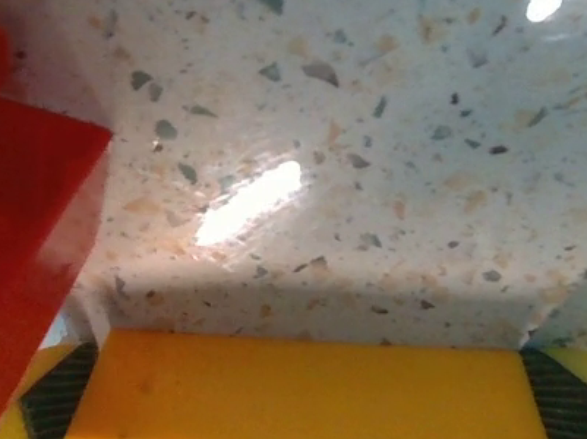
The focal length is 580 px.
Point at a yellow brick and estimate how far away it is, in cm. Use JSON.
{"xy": [191, 419], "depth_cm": 7.7}
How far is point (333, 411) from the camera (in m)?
0.078
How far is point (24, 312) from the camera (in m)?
0.054
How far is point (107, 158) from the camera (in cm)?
7.1
